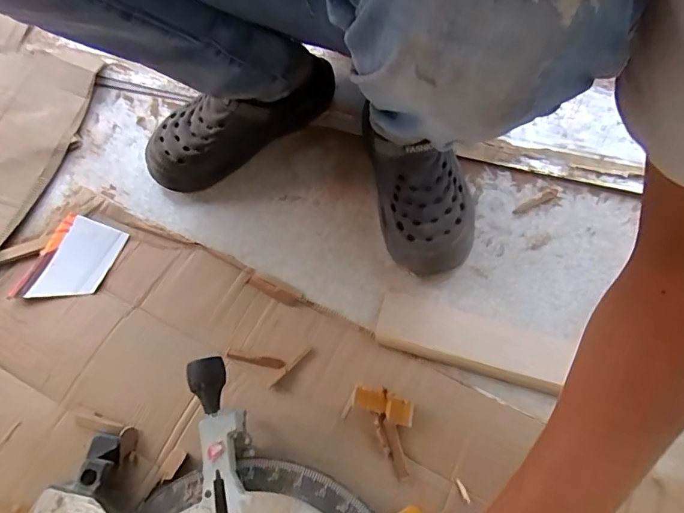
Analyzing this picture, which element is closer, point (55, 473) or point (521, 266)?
point (55, 473)

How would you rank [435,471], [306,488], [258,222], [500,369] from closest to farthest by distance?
1. [306,488]
2. [435,471]
3. [500,369]
4. [258,222]

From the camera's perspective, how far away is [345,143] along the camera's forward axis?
27.37 inches

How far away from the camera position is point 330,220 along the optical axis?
658mm

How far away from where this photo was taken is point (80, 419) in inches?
21.34

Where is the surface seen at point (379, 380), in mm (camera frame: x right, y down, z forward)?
(45, 149, 552)

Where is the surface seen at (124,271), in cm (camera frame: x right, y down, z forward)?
(-29.1, 2.0, 61.8)

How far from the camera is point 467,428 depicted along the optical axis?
53.7 centimetres

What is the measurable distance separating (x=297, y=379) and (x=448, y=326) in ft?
0.67

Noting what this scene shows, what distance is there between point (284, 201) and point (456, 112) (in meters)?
0.43

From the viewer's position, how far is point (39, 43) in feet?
2.46

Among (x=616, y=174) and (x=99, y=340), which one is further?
(x=616, y=174)

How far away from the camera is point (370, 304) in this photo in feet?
1.96

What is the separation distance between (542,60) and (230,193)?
529 mm

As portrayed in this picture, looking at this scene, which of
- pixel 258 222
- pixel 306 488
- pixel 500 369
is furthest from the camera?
pixel 258 222

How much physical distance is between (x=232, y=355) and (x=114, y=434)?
0.16 meters

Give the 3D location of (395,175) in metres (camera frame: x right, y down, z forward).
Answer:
(0.068, -0.104, 0.594)

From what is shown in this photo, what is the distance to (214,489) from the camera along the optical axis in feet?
1.46

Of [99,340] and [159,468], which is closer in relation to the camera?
[159,468]

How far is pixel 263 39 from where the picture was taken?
554 mm

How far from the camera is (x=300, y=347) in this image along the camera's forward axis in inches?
22.54

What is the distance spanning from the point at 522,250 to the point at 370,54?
1.430 ft

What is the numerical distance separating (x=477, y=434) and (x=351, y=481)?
0.15 m
